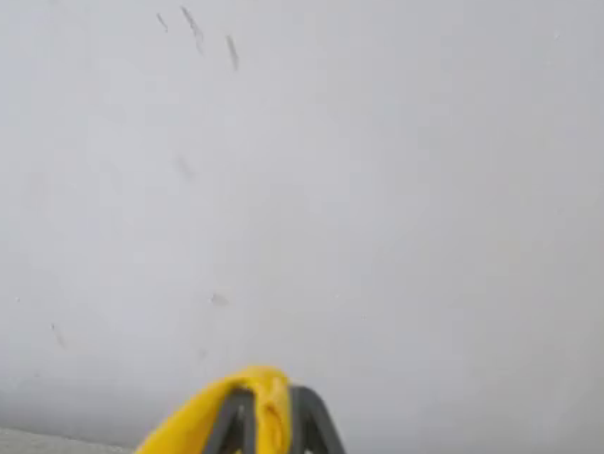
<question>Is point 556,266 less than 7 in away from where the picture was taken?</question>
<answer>No</answer>
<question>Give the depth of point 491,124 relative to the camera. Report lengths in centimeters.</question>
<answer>32.6 cm</answer>
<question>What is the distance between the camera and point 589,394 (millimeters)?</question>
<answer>398 mm</answer>
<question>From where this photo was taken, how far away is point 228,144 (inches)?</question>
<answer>14.3 in</answer>
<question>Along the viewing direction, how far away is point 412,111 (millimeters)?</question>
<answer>331 mm</answer>
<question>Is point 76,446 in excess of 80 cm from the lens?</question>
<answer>No</answer>
